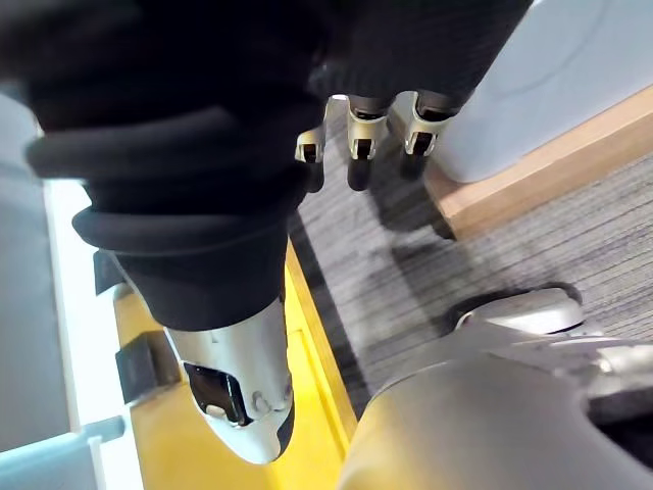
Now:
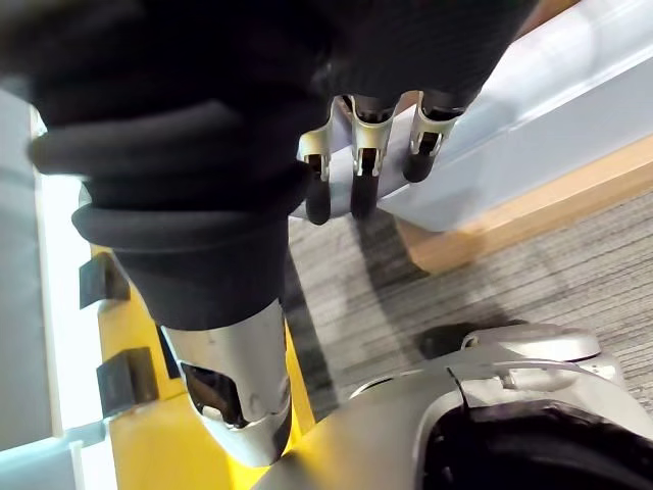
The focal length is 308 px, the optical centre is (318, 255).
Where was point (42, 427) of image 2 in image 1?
[59, 423]
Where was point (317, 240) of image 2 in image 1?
[334, 217]
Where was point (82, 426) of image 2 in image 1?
[99, 421]
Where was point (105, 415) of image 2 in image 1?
[126, 401]
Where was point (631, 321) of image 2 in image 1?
out of view
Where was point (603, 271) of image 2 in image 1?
[642, 223]
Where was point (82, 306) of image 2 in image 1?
[98, 292]
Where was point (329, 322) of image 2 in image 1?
[350, 299]
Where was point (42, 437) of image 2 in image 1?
[59, 433]
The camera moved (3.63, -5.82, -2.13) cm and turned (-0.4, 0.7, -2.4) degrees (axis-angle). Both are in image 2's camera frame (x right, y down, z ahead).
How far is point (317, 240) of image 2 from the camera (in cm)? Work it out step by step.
Same point in image 1: (334, 217)
Lens distortion: small
Corrected for the turn = (334, 217) rotated by (0.4, -0.7, 2.4) degrees = (332, 215)
Parallax in y = 215 - 240 = -25 px
Pixels from centre = 215 - 255 = -40 px
Depth = (focal length × move down - pixels from centre × move ahead) / parallax = (308 × (-5.82) - (-40) × (-2.13)) / (-25) = (-1792.56 - 85.2) / (-25) = -1877.76 / (-25) = 75.1 cm
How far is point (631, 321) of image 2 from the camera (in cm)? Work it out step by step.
Same point in image 1: out of view, so can't triangulate
Depth ≈ 48.1 cm
